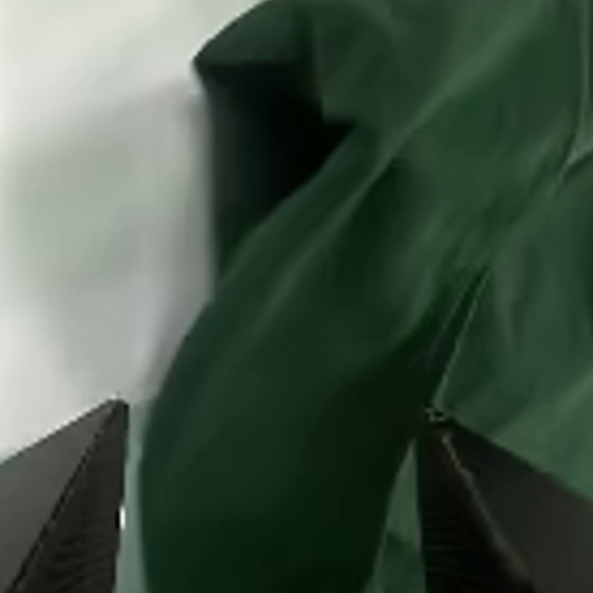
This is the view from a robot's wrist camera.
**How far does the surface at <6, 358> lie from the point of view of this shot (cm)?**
27.6cm.

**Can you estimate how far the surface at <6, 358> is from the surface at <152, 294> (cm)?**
5.0cm.

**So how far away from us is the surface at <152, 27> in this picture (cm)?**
28.7cm.

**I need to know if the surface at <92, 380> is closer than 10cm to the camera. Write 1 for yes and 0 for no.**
0

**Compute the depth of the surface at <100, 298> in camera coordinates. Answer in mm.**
294mm.

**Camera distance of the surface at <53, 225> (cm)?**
27.8cm.

